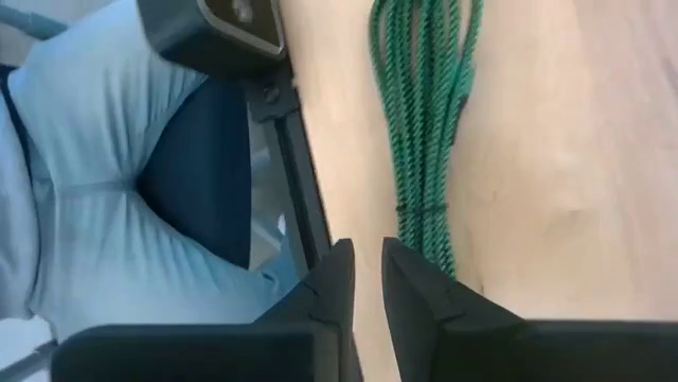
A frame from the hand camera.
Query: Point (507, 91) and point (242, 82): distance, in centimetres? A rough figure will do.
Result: approx 10 centimetres
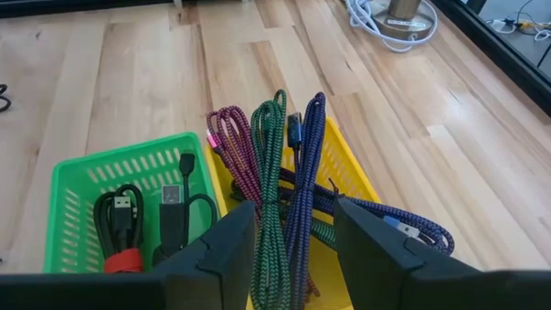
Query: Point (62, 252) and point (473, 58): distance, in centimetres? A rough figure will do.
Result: approx 52 centimetres
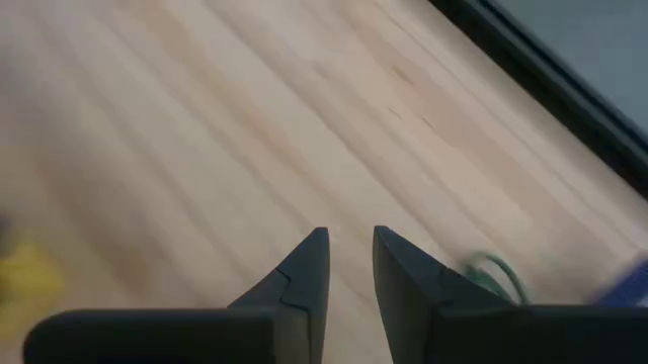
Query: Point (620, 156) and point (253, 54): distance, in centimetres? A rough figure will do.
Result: approx 25 centimetres
